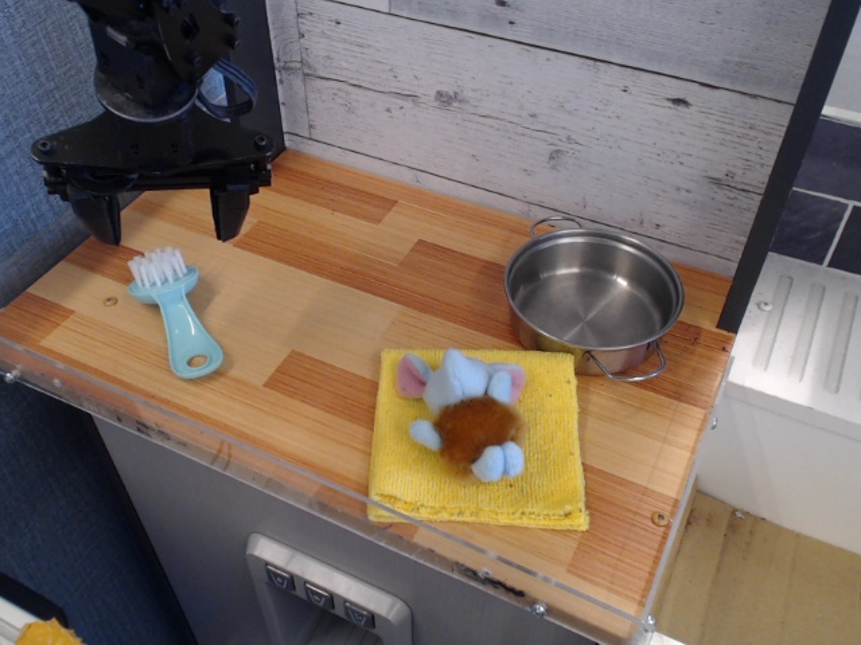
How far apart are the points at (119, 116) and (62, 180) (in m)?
0.07
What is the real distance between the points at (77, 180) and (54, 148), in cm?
1.7
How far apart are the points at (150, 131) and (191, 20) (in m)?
0.06
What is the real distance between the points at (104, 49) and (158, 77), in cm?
2.1
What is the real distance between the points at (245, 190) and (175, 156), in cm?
3.8
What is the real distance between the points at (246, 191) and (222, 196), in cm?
1.2
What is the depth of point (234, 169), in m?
0.39
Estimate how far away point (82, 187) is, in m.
0.37
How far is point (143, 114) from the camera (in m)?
0.32
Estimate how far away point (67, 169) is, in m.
0.37
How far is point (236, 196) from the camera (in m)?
0.39
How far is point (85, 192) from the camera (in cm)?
36.9
